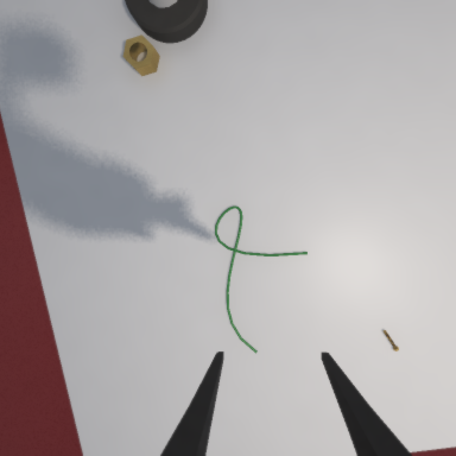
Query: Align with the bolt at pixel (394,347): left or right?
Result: right
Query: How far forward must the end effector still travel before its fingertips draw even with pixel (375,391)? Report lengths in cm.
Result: 16.7
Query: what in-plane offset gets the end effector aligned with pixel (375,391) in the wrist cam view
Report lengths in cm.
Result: right by 14.7; down by 15.5
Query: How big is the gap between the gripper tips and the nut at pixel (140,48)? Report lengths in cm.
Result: 34.8
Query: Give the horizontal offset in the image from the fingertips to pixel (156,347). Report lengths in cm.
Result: left by 14.1
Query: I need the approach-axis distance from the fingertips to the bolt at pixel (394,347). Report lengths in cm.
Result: 16.2
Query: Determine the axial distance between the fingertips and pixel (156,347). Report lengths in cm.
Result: 17.5
